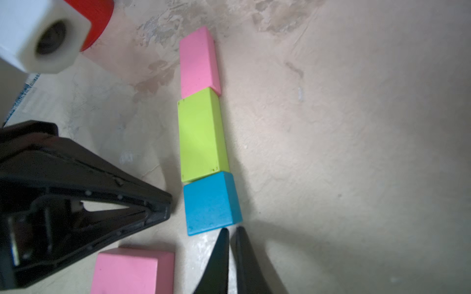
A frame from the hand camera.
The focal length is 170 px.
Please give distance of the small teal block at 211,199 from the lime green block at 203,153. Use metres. 0.028 m
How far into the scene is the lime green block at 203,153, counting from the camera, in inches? 4.2 in
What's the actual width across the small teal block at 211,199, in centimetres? 3.3 cm
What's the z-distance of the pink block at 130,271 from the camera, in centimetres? 10.5 cm
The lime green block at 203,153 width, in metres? 0.032 m
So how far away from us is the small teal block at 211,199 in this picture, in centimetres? 9.6 cm
